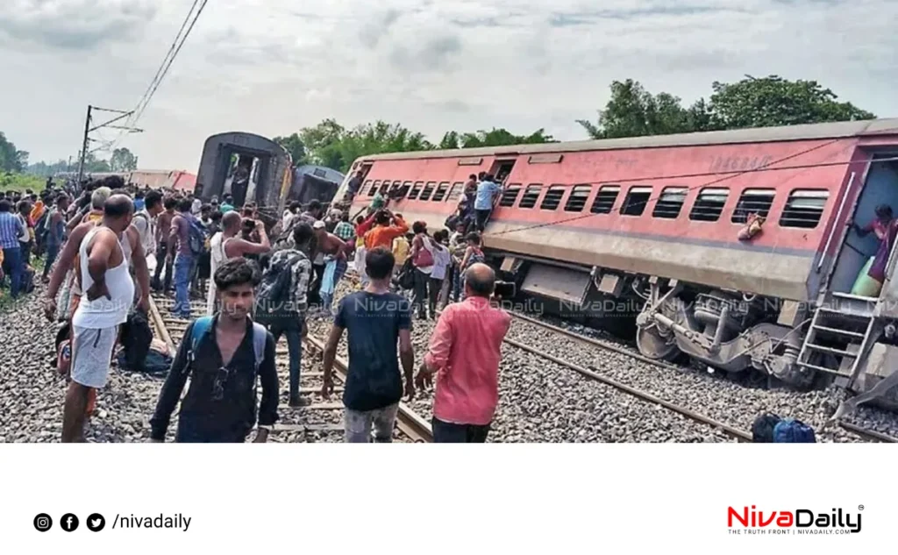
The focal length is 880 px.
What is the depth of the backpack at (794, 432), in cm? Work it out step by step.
Opposite edges: (772, 434), (815, 434)
Real size ≈ 16.8 cm
Size in pixels = 815 − 772 = 43 px
Distance = focal length × real size / size in pixels = 880 × 16.8 / 43 = 343.8 cm
